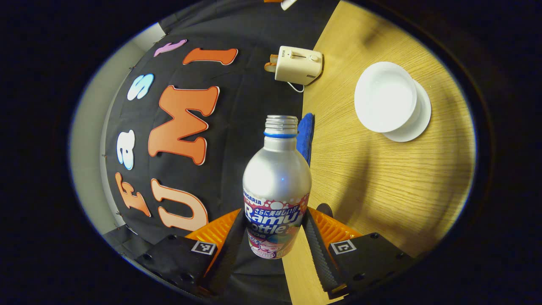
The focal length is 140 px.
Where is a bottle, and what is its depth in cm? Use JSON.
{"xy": [277, 180], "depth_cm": 8.9}
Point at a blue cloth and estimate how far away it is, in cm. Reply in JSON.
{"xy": [305, 128], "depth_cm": 42.2}
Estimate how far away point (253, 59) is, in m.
0.477
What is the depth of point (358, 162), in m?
0.182
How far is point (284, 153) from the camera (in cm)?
9.6
